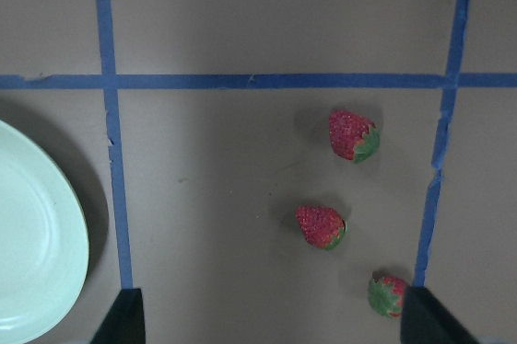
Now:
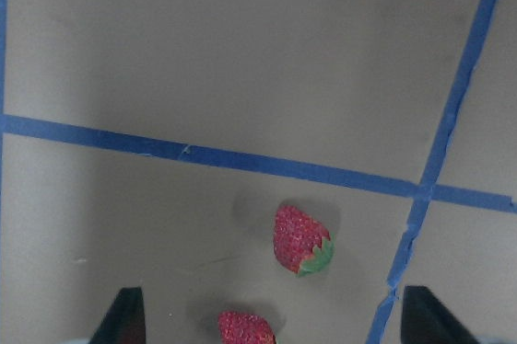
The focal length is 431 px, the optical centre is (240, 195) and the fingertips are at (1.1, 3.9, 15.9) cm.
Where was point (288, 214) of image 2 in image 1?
[339, 115]
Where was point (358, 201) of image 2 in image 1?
[396, 98]
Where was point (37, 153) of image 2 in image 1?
[142, 100]
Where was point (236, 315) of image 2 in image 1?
[309, 208]
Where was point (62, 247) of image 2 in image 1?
[168, 173]
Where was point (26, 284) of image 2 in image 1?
[145, 207]
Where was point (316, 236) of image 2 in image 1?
[363, 125]
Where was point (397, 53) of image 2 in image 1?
out of view
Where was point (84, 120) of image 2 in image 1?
[173, 68]
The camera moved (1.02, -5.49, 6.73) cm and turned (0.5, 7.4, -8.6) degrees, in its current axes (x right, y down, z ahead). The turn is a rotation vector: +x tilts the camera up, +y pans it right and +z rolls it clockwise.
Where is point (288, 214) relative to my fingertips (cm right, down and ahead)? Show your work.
Same point in image 1: (339, 115)
Lens distortion: small
With the camera's turn undone = (339, 115) rotated by (-0.5, -7.4, 8.6) degrees = (292, 132)
Disparity in y = 132 - 214 = -82 px
Pixels from centre = 132 - 195 = -63 px
Depth = (focal length × move down - pixels from centre × move ahead) / disparity = (431 × (-5.49) - (-63) × 6.73) / (-82) = (-2366.19 - (-423.99)) / (-82) = -1942.2 / (-82) = 23.7 cm
Right of the camera = (x - centre x) × depth / focal length = (288 - 240) × 23.7 / 431 = 2.6 cm
Down from the camera = (y - centre y) × depth / focal length = (214 - 195) × 23.7 / 431 = 1.0 cm
From the fingertips = (right, down, depth) - fingertips = (2.6, 1.0, 23.7) - (1.1, 3.9, 15.9) = (1.5, -2.9, 7.8) cm
Between the fingers? no
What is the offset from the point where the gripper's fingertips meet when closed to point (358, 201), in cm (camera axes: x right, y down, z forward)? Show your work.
Same point in image 1: (396, 98)
Lens distortion: small
With the camera's turn undone = (396, 98) rotated by (-0.5, -7.4, 8.6) degrees = (347, 125)
Disparity in y = 125 - 201 = -76 px
Pixels from centre = 125 - 195 = -70 px
Depth = (focal length × move down - pixels from centre × move ahead) / disparity = (431 × (-5.49) - (-70) × 6.73) / (-76) = (-2366.19 - (-471.1)) / (-76) = -1895.09 / (-76) = 24.9 cm
Right of the camera = (x - centre x) × depth / focal length = (358 - 240) × 24.9 / 431 = 6.8 cm
Down from the camera = (y - centre y) × depth / focal length = (201 - 195) × 24.9 / 431 = 0.3 cm
From the fingertips = (right, down, depth) - fingertips = (6.8, 0.3, 24.9) - (1.1, 3.9, 15.9) = (5.7, -3.6, 9.0) cm
Between the fingers? no
